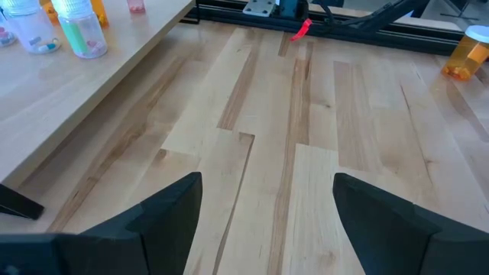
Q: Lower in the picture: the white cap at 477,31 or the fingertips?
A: the fingertips
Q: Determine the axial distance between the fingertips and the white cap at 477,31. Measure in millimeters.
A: 276
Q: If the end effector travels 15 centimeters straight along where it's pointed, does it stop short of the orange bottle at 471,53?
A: yes
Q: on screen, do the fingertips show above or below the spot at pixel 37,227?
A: above
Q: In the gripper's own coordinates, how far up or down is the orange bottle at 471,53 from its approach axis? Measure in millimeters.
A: up by 52
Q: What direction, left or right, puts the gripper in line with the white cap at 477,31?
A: right
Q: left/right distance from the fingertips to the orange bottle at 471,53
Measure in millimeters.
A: right by 308
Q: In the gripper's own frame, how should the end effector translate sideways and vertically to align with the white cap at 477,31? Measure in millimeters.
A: right by 310, up by 80
